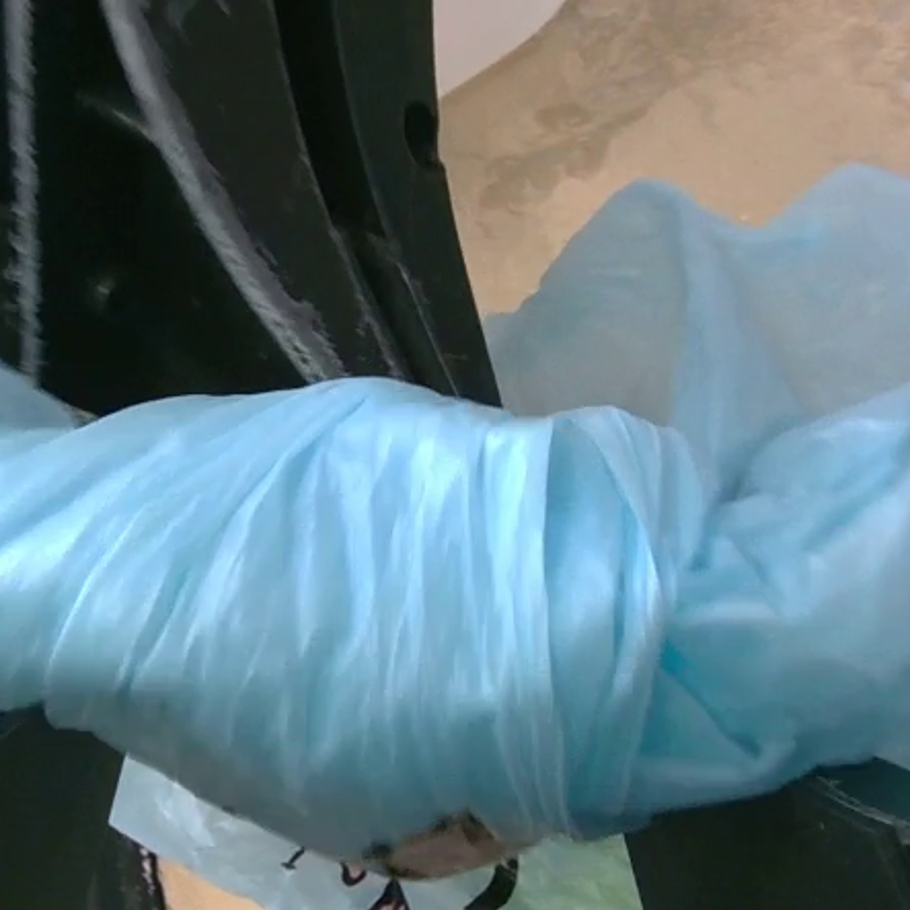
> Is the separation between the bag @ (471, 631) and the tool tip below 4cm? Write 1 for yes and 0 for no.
0
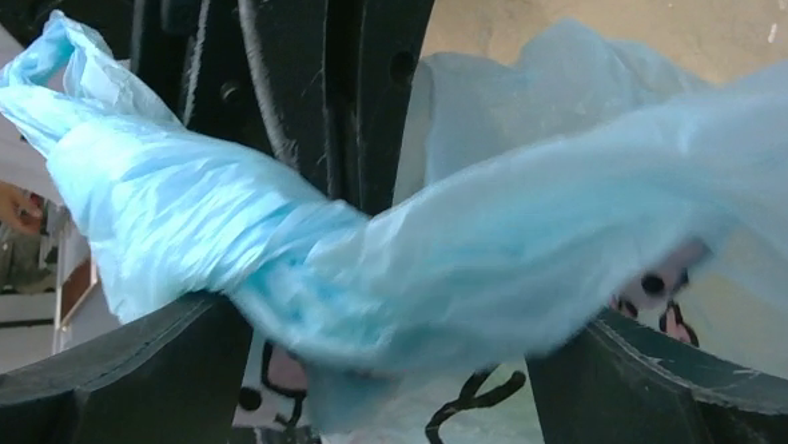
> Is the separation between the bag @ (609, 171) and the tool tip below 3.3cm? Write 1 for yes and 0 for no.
0
